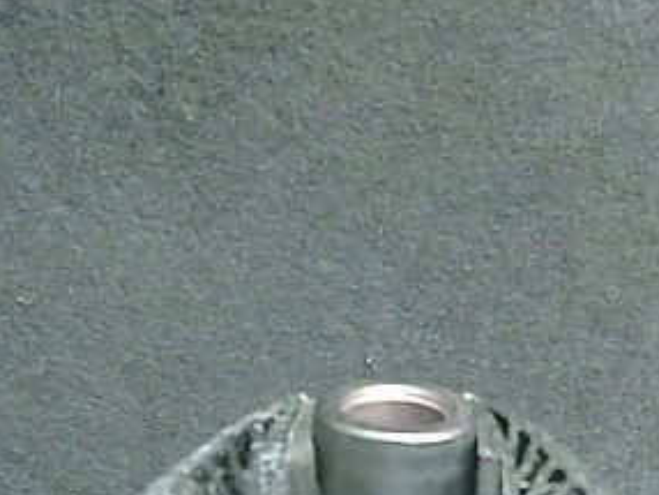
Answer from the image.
**Is the spot at (252,219) nearer to the camera than the spot at (429,457), or the other way round?**
The spot at (429,457).

**What's the length of the vector from the spot at (637,127) to the spot at (630,360)?**
5.4 cm.

**Checking: how far is the spot at (120,31) from the spot at (38,316)?**
6.4 cm.

**Check: the spot at (38,316) nearer than 10 cm to camera?**
Nope.

